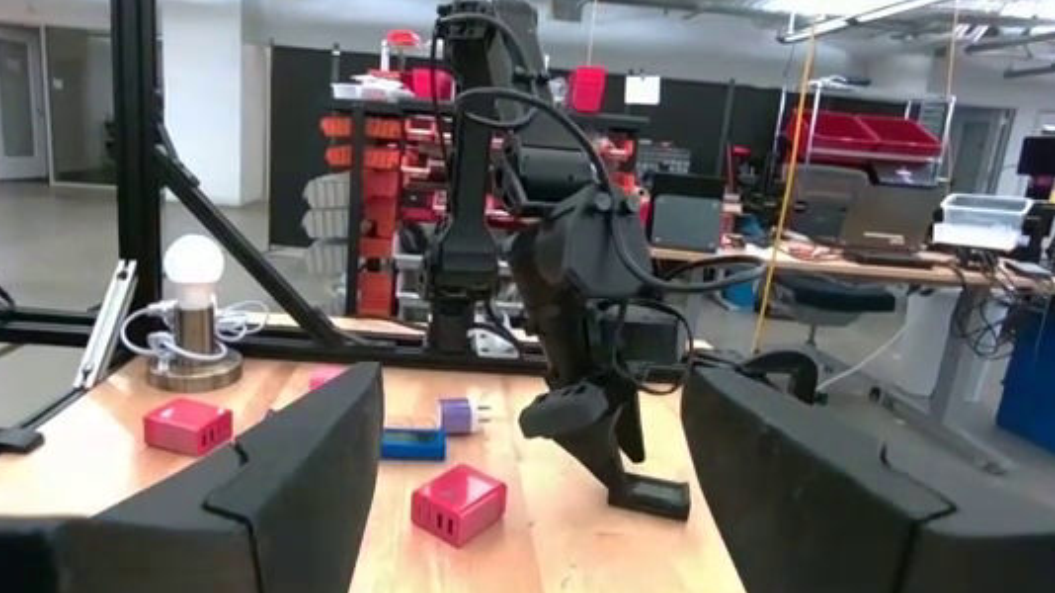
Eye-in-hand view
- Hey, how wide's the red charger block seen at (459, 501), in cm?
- That'd be about 5 cm.
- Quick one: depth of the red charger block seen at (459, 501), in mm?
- Depth: 442 mm.
